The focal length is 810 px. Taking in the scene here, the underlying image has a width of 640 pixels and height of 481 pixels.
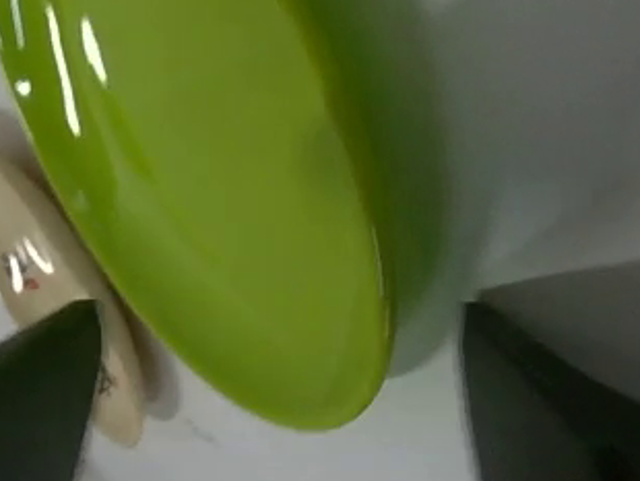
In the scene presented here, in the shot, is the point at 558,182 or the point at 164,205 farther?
the point at 164,205

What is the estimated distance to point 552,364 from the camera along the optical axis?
109 millimetres

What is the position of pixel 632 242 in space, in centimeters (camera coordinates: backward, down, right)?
(-11.3, 0.0, 4.3)

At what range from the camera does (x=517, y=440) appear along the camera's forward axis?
0.107m

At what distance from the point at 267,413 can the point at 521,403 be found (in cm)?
11.0

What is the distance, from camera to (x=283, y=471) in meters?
0.266

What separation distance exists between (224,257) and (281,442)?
78 mm

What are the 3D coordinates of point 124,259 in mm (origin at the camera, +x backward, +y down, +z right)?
(-240, 5, -58)

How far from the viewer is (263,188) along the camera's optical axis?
0.565ft

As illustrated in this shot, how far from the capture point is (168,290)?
0.233 meters

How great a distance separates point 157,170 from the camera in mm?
210

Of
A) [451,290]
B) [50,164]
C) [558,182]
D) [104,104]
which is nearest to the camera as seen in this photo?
[558,182]

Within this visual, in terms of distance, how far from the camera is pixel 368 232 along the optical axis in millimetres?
130

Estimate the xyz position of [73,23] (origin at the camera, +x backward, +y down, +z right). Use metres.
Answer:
(-0.200, -0.054, -0.062)

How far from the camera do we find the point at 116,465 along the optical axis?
48.2cm

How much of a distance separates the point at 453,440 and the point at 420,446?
0.014 meters

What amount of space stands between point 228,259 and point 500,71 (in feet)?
0.348

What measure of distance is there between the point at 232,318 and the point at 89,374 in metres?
0.080

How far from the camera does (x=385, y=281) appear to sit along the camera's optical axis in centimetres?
13.5

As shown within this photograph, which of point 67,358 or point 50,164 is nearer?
point 67,358

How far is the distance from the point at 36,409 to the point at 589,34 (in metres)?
0.089

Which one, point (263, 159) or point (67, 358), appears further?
point (263, 159)

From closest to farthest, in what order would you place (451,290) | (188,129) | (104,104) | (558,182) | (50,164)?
(558,182)
(451,290)
(188,129)
(104,104)
(50,164)
